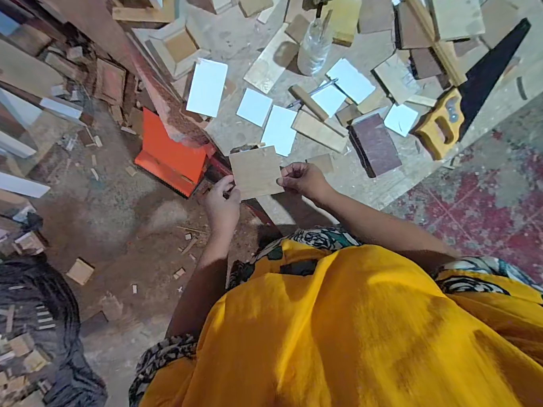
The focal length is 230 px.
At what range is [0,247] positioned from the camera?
1223 millimetres

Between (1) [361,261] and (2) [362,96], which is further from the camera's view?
(2) [362,96]

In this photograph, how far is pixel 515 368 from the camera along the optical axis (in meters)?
0.16

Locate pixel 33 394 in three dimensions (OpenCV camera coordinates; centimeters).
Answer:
(-125.1, 100.3, 119.9)

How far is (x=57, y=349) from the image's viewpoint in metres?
1.23

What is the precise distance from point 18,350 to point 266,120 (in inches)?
68.84

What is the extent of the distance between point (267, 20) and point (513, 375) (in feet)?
2.32

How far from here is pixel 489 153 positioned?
113.0cm

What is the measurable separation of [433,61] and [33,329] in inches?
81.00

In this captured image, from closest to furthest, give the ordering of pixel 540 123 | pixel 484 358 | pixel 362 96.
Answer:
pixel 484 358 < pixel 362 96 < pixel 540 123

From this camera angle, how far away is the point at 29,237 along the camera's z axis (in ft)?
4.05

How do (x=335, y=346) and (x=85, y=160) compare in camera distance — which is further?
(x=85, y=160)

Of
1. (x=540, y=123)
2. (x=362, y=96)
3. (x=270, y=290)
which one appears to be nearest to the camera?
(x=270, y=290)

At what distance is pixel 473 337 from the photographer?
0.603 ft

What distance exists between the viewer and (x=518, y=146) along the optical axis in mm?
1142

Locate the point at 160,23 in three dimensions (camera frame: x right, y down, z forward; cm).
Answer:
(-25.8, -41.8, 53.0)

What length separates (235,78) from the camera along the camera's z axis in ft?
1.81

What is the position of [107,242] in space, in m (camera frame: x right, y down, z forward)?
(-0.929, 0.223, 1.292)

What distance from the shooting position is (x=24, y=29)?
110.2 centimetres

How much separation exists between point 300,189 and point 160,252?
1111 mm

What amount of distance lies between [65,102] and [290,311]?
1566 mm

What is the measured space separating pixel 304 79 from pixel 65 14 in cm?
116.3

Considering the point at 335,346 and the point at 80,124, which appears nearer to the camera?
the point at 335,346
